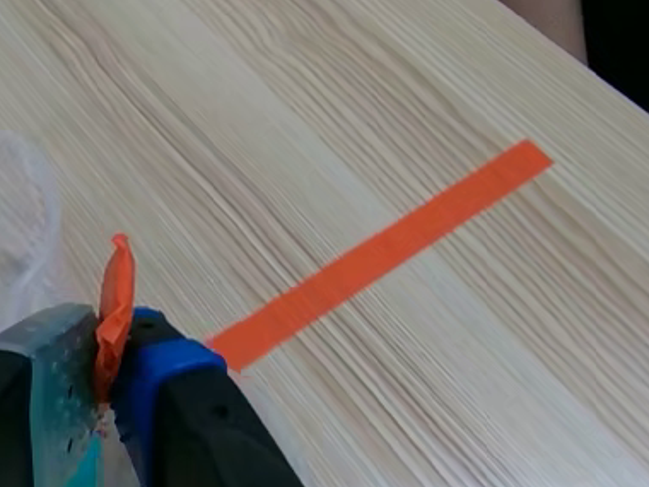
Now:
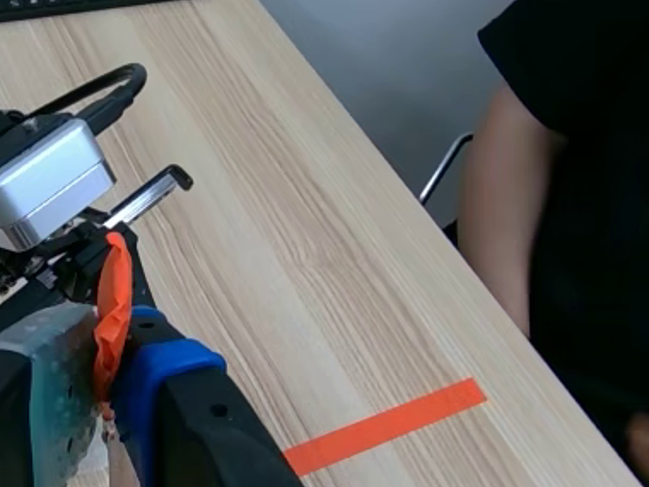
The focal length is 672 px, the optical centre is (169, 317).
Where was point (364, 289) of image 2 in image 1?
[357, 59]
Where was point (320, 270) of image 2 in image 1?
[292, 50]
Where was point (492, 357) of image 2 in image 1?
[551, 107]
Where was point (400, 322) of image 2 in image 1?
[414, 90]
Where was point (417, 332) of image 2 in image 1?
[440, 97]
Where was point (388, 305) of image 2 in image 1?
[393, 72]
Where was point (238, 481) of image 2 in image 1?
on the gripper
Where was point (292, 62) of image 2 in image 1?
out of view
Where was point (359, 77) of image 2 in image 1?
out of view
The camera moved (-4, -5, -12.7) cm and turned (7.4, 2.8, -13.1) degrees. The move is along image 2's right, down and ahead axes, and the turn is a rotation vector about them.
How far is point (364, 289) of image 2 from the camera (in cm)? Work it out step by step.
Same point in image 1: (357, 59)
Lens distortion: small
Without the rotation = (357, 59) rotated by (-7.4, -2.8, 13.1) degrees = (357, 199)
Disparity in y = 199 - 289 = -90 px
Pixels from centre = 199 - 317 = -118 px
Depth = (focal length * move down - pixels from centre * move ahead) / disparity = (672 * (-5) - (-118) * (-12.7)) / (-90) = (-3360 - 1498.6) / (-90) = -4858.6 / (-90) = 54.0 cm
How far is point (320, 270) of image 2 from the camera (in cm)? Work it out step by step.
Same point in image 1: (292, 50)
Lens distortion: small
Without the rotation = (292, 50) rotated by (-7.4, -2.8, 13.1) degrees = (299, 176)
Disparity in y = 176 - 270 = -94 px
Pixels from centre = 176 - 317 = -141 px
Depth = (focal length * move down - pixels from centre * move ahead) / disparity = (672 * (-5) - (-141) * (-12.7)) / (-94) = (-3360 - 1790.7) / (-94) = -5150.7 / (-94) = 54.8 cm
